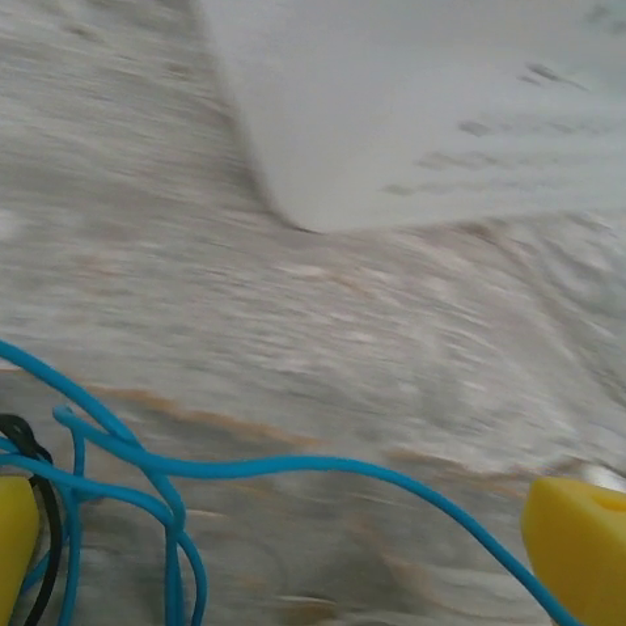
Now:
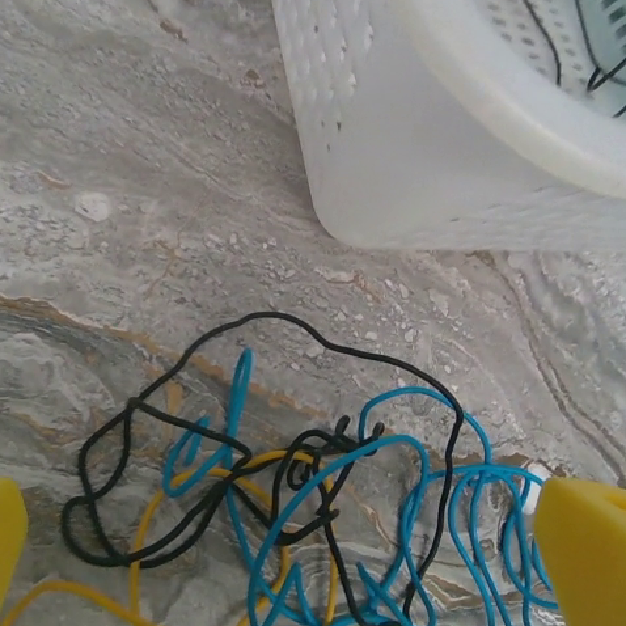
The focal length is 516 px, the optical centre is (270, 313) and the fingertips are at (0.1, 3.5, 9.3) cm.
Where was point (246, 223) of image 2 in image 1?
[188, 224]
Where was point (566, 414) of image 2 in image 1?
[618, 400]
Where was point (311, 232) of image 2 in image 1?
[270, 227]
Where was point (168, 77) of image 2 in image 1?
[78, 79]
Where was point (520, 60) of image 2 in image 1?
out of view
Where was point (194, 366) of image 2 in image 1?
[137, 402]
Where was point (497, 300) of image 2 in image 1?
[505, 278]
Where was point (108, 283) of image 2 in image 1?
[13, 313]
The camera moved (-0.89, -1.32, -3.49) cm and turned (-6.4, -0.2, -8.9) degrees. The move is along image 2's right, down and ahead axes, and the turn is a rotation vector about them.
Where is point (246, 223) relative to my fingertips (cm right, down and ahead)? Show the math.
Same point in image 1: (188, 224)
Lens distortion: small
With the camera's turn undone = (188, 224) rotated by (6.4, 0.2, 8.9) degrees = (207, 152)
Shift in y = 152 − 223 = -71 px
Pixels from centre = 152 − 313 = -161 px
Depth = (focal length × move down − pixels from centre × move ahead) ÷ shift = (516 × (-1.32) − (-161) × (-3.49)) ÷ (-71) = (-681.12 − 561.89) ÷ (-71) = -1243.01 ÷ (-71) = 17.5 cm
Right of the camera = (x − centre x) × depth ÷ focal length = (246 − 270) × 17.5 ÷ 516 = -0.8 cm
Down from the camera = (y − centre y) × depth ÷ focal length = (223 − 313) × 17.5 ÷ 516 = -3.1 cm
From the fingertips = (right, down, depth) − fingertips = (-0.8, -3.1, 17.5) − (0.1, 3.5, 9.3) = (-0.9, -6.6, 8.2) cm
If I closed now, would that point be between the fingertips? no
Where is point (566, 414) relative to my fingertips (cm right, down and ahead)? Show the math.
Same point in image 1: (618, 400)
Lens distortion: small
With the camera's turn undone = (618, 400) rotated by (6.4, 0.2, 8.9) degrees = (601, 394)
Shift in x = 601 − 566 = 35 px
Pixels from centre = 601 − 270 = 331 px
Depth = (focal length × move right − pixels from centre × move ahead) ÷ shift = (516 × (-0.89) − 331 × (-3.49)) ÷ 35 = (-459.24 − (-1155.19)) ÷ 35 = 695.95 ÷ 35 = 19.9 cm
Right of the camera ≈ 11.5 cm
Down from the camera ≈ 4.0 cm
From the fingertips = (right, down, depth) − fingertips = (11.5, 4.0, 19.9) − (0.1, 3.5, 9.3) = (11.4, 0.5, 10.6) cm
If I closed now, would that point be between the fingertips? no
